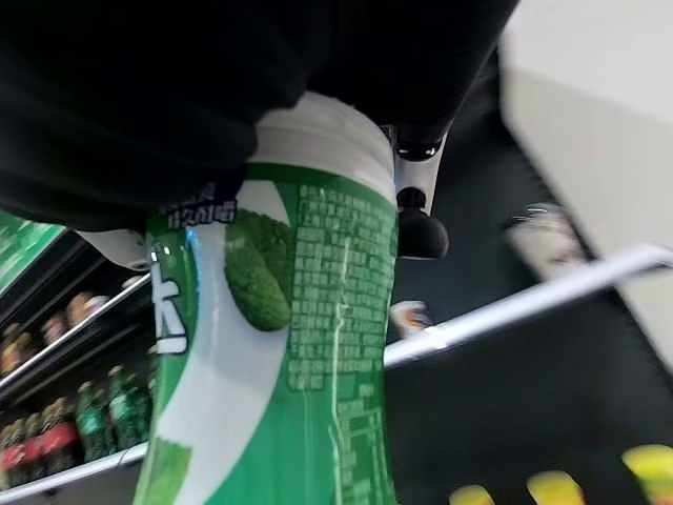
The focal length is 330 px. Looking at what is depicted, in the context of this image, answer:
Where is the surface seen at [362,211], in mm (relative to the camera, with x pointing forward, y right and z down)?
(68, 9, -12)

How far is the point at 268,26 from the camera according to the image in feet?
0.161

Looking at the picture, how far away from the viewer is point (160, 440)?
0.066 meters

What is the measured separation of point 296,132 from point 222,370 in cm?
4.7

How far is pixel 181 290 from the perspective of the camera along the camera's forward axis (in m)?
0.066

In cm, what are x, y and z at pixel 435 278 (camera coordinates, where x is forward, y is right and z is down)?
(75.4, 26.6, 1.9)

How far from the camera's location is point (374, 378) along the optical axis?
0.234 ft

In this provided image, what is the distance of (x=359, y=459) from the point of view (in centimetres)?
6.4

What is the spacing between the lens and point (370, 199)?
7.0 cm

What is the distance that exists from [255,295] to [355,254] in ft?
0.071

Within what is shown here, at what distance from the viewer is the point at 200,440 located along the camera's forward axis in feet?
0.199

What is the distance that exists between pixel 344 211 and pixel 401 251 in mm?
44

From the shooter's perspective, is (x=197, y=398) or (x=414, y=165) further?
(x=414, y=165)

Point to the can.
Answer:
[283,347]

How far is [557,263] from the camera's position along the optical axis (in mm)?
511

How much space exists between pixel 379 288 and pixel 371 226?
0.045 feet

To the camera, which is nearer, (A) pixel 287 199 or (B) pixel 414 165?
(A) pixel 287 199

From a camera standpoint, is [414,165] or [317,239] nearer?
[317,239]
